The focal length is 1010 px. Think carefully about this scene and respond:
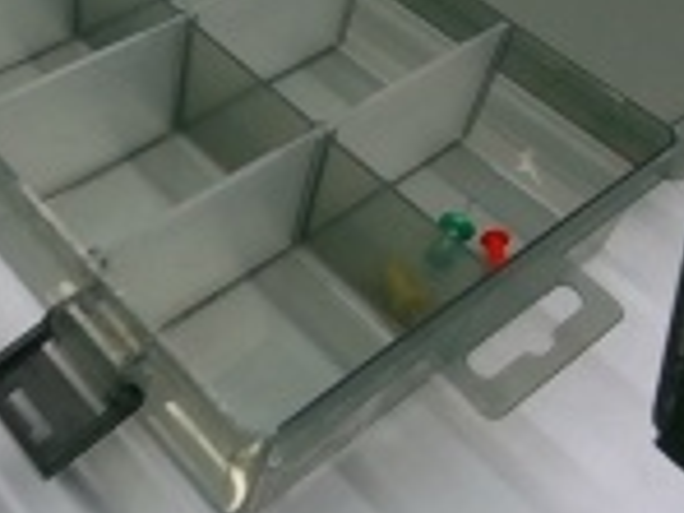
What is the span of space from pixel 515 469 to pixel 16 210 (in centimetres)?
11.9

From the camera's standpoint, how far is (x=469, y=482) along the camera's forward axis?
225mm

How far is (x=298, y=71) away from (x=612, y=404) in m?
0.122

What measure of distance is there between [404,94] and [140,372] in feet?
0.313

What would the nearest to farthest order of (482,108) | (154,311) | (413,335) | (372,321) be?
(413,335)
(154,311)
(372,321)
(482,108)

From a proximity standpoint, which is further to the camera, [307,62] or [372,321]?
[307,62]

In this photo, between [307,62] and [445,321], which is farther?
[307,62]

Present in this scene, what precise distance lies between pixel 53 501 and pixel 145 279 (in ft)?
0.162

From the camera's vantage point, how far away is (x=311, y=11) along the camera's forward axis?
28.1 centimetres

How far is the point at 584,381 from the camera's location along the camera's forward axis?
0.248 m

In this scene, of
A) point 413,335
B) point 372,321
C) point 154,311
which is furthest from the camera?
point 372,321

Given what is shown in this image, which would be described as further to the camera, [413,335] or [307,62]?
[307,62]

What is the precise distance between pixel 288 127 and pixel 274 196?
1.7cm

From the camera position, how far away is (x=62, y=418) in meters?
0.191

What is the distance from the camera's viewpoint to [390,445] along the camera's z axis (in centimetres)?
22.7

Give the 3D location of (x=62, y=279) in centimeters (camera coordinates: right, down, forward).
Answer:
(-5.8, 0.5, 20.3)

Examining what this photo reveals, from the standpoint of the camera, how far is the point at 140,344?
0.182 metres

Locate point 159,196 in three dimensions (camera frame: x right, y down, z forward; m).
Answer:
(-0.047, -0.015, 0.256)

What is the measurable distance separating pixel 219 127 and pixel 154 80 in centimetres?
2.0

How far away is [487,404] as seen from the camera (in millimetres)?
198

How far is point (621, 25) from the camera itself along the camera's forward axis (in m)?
0.328

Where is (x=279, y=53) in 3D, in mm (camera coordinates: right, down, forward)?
(-18, -57, 283)

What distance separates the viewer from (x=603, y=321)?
0.215m
